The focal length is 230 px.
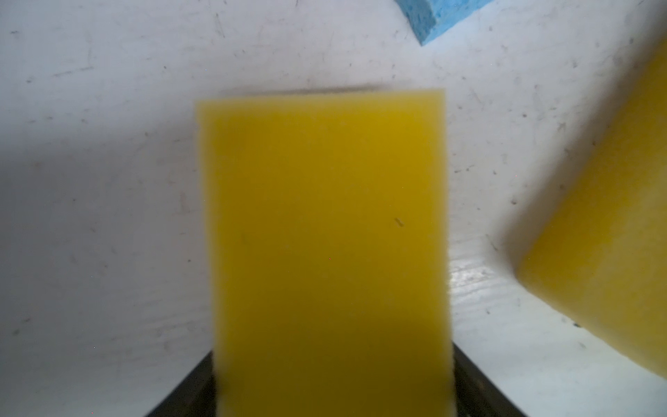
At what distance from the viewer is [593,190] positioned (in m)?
0.08

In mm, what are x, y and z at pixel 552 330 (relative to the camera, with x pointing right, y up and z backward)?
(89, -48, -95)

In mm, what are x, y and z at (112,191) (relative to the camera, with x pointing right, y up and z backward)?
(-92, 5, -98)

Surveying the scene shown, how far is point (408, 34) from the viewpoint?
91 millimetres

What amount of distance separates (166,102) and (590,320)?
0.17m

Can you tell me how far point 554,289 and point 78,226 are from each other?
18.4 centimetres

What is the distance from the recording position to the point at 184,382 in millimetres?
67

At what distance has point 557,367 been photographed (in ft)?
0.31

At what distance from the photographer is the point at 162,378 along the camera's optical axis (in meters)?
0.10

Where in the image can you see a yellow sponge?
(322,223)

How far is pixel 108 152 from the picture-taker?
3.82 inches

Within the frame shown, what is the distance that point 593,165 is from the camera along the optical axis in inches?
3.43

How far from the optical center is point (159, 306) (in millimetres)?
100
